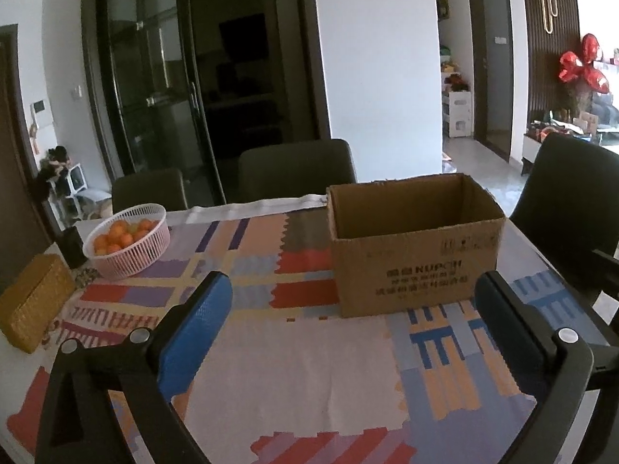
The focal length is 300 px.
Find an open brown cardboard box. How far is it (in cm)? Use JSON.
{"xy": [417, 243], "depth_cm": 34.9}
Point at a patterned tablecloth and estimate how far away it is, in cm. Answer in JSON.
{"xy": [299, 368], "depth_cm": 33.5}
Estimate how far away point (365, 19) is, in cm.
127.6
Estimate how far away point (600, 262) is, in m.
0.57
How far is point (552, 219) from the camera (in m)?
0.75
